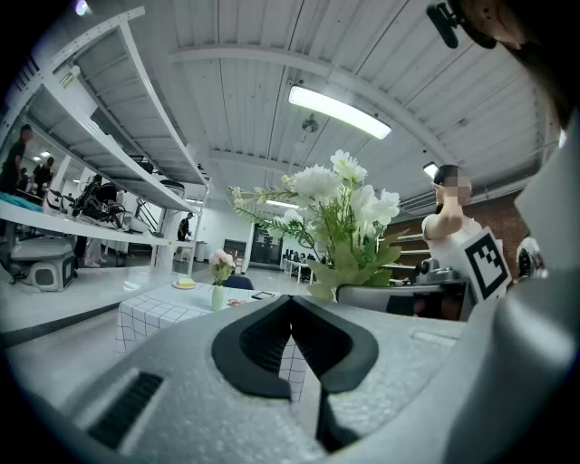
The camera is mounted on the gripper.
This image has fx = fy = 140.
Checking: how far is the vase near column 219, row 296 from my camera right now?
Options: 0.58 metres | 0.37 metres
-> 0.58 metres
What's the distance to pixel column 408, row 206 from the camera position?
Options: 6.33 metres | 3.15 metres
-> 3.15 metres
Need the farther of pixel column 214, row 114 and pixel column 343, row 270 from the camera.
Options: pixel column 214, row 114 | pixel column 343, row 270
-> pixel column 214, row 114
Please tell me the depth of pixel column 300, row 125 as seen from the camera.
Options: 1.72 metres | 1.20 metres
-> 1.72 metres
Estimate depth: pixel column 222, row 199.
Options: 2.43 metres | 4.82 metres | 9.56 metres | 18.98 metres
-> 4.82 metres
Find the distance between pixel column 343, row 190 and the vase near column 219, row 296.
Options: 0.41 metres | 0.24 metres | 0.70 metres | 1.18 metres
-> 0.70 metres
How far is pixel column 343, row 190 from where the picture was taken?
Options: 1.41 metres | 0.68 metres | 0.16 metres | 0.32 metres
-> 0.16 metres
